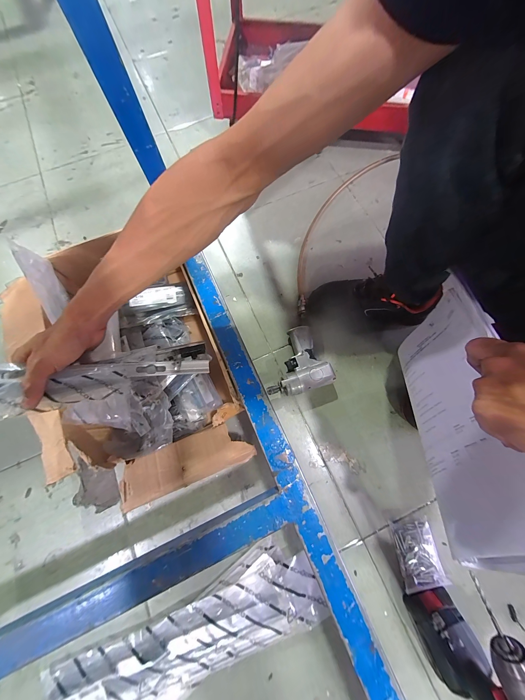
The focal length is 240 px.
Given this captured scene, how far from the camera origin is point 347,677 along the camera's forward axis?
401 millimetres

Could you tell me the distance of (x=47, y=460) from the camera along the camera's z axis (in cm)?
40.1

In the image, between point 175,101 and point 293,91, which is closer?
point 293,91

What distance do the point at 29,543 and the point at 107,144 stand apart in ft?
3.412

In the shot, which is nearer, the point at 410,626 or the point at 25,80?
the point at 410,626

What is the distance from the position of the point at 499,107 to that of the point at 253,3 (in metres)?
1.398

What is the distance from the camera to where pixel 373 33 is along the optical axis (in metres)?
0.150

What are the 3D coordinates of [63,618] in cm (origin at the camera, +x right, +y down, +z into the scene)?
(-23.0, 31.0, 28.1)

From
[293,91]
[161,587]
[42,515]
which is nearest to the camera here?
[293,91]

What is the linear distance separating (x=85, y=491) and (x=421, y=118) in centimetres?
72.4

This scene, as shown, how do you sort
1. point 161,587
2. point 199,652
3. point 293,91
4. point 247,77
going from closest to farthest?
point 293,91
point 161,587
point 199,652
point 247,77

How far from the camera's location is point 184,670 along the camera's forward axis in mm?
377

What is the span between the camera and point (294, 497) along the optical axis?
31.3cm

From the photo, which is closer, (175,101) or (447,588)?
(447,588)

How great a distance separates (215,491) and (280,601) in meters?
0.199

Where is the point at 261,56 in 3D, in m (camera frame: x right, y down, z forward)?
(-0.003, -0.912, 0.758)

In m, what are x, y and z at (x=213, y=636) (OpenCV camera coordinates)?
(-0.078, 0.456, 0.388)

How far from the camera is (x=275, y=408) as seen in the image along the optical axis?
0.526 metres

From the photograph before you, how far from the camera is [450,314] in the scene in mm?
345

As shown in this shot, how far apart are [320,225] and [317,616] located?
81.7 centimetres

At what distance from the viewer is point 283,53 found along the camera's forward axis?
1.991ft

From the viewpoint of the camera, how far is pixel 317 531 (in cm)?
30.3

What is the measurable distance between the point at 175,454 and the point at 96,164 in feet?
2.832
